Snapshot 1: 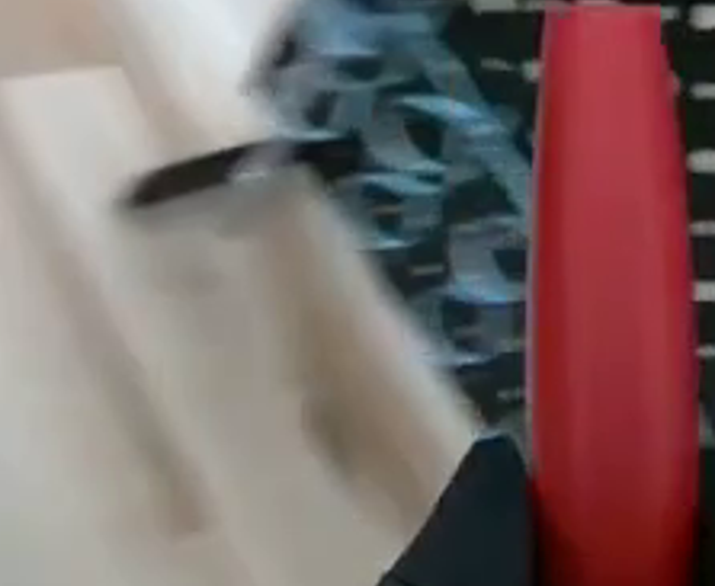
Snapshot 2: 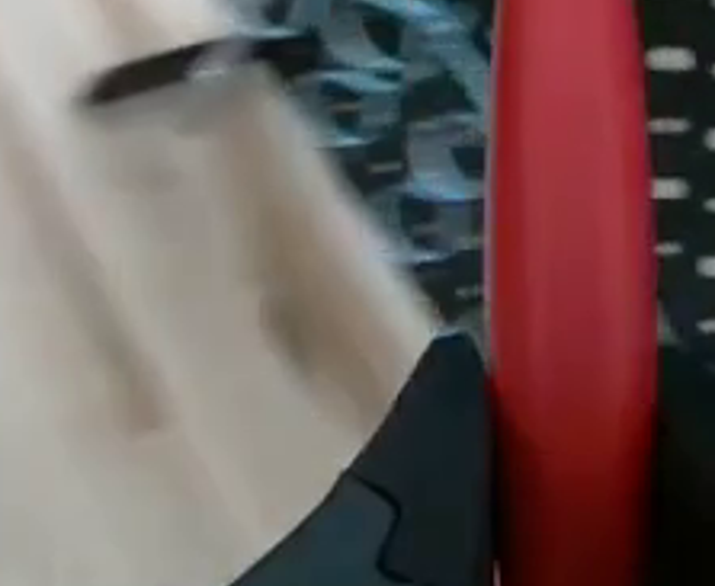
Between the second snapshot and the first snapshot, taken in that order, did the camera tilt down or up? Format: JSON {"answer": "up"}
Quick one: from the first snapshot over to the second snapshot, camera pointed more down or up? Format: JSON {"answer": "down"}
